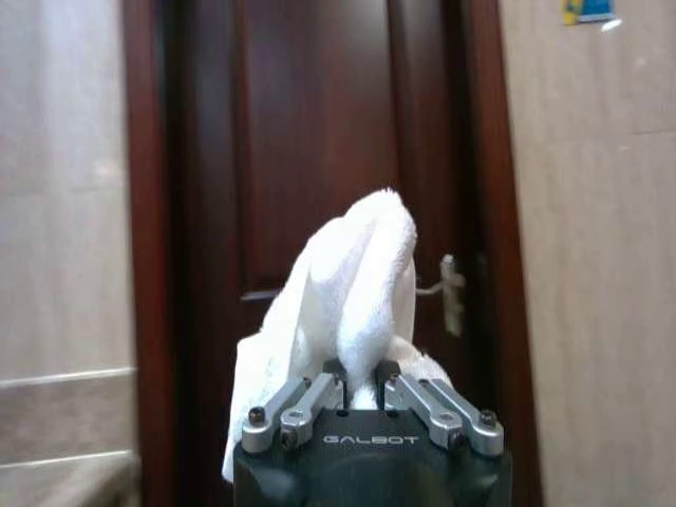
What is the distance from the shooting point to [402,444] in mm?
131

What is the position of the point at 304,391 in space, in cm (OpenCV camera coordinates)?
(-1.8, 4.9, 17.0)

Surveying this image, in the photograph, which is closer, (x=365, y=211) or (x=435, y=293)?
(x=365, y=211)

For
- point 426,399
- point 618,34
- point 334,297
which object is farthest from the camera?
point 618,34

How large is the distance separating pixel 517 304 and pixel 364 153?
43.0 cm

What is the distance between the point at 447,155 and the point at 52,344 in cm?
92.2

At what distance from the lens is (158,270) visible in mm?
704

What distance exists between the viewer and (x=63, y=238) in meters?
0.723

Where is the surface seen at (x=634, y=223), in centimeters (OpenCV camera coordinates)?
(65.4, -5.9, 76.4)

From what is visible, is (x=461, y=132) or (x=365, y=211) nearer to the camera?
(x=365, y=211)

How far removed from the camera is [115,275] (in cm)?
72.1

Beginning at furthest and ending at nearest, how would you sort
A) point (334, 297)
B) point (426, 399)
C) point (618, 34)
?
point (618, 34), point (334, 297), point (426, 399)

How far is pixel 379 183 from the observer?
83.4cm

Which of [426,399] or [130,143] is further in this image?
[130,143]

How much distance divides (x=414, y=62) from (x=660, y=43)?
0.554m

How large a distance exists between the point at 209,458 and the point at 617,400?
35.69 inches

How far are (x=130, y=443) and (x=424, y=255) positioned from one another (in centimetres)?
69.8

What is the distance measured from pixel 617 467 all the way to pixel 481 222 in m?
0.478

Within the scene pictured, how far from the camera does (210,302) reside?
817 millimetres

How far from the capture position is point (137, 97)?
71.8 centimetres

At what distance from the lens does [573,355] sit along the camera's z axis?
741 mm

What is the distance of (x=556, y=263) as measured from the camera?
754 mm

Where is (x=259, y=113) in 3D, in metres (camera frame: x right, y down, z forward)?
(-0.199, -0.267, 0.846)
